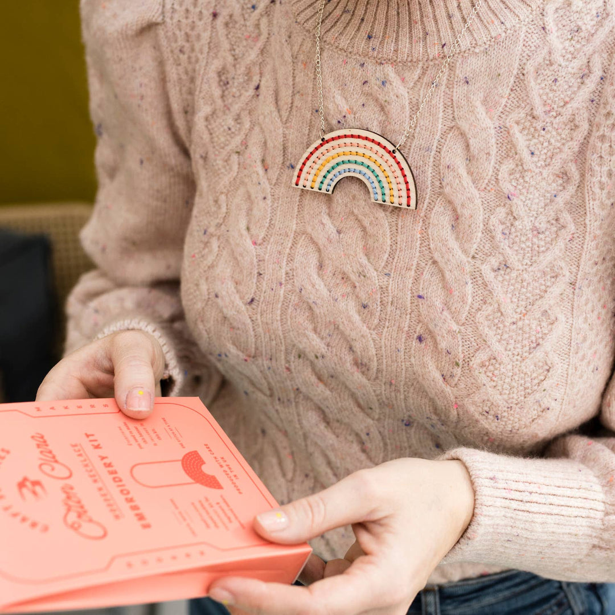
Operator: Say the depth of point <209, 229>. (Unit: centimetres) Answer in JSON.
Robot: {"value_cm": 53.6}
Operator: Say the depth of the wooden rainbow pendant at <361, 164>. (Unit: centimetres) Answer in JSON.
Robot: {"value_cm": 48.7}
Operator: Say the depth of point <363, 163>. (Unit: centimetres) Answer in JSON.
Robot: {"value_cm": 48.6}
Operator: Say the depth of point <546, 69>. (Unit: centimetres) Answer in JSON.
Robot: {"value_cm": 46.0}
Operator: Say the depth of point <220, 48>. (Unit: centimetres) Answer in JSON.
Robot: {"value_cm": 52.9}
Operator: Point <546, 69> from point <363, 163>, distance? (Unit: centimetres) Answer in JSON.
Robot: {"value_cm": 10.0}
